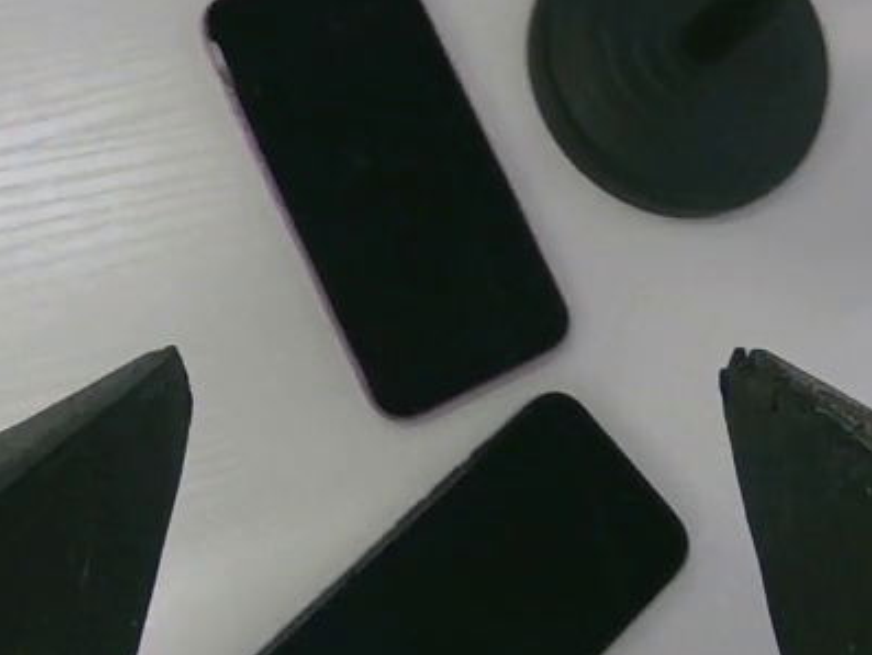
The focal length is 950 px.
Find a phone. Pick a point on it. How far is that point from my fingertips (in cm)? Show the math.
Where the fingertips would meet: at (455, 369), depth ≈ 15.0 cm
Phone: at (396, 194), depth ≈ 30.1 cm
Ahead = object depth - fingertip depth = 30.1 - 15.0 = 15.1 cm
Right of the fingertips ≈ -2.0 cm
Down from the fingertips ≈ -3.8 cm
Total distance = sqrt(ahead^2 + right^2 + down^2) = sqrt(15.1^2 + (-2.0)^2 + (-3.8)^2) = 15.7 cm
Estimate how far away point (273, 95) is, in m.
0.298
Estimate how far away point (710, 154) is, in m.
0.319
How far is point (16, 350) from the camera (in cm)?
27.5
